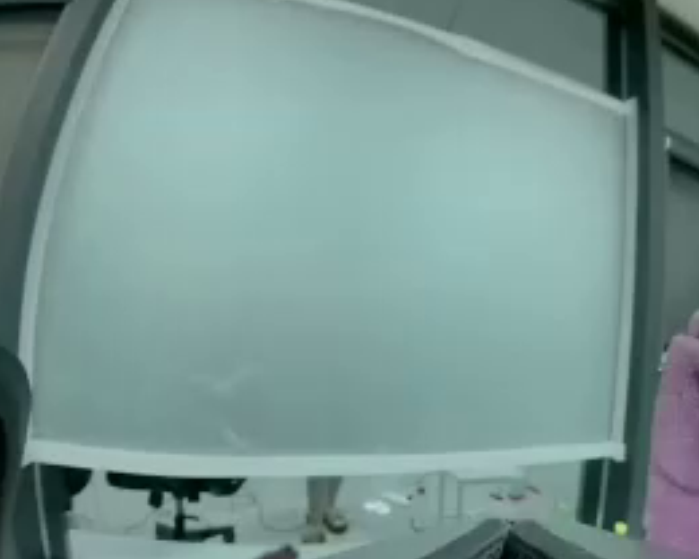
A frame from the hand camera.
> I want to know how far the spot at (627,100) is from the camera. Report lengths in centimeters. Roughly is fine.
Around 117 centimeters.
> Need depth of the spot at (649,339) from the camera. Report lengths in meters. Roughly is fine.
Around 0.97 meters.
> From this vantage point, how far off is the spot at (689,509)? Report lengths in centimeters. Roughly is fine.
Around 9 centimeters.
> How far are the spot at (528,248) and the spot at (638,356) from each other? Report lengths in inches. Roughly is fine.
Around 19 inches.
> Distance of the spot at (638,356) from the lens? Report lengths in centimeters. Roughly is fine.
Around 99 centimeters.
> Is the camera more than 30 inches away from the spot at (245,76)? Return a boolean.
True
